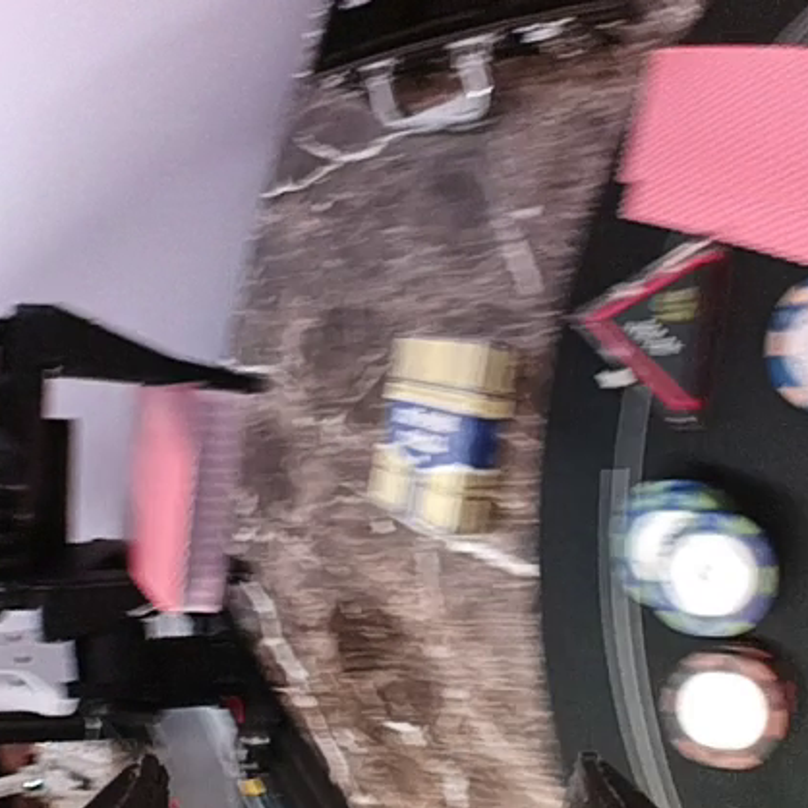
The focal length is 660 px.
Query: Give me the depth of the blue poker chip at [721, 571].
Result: Roughly 18.3 centimeters.
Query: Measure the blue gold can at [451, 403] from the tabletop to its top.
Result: Roughly 1.9 centimeters.
